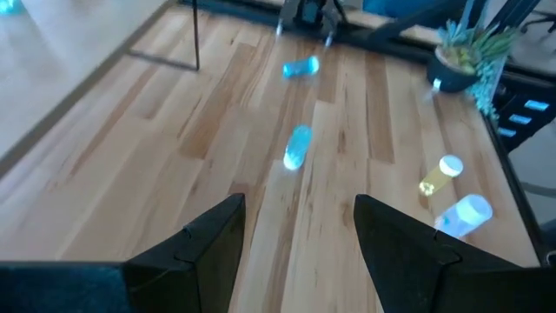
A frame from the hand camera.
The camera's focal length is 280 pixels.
(1) Tell me how much farther the gripper must advance to line up with the blue bottle at (304,66).
Solution: I'd say 17.0 inches.
(2) I want to know the distance between the gripper fingertips and the yellow bottle at (448,169).
Solution: 12.1 inches away.
(3) Is the robot's tool lined up with the blue bottle at (304,66), allowing 1 inch of error? (yes/no)
Solution: no
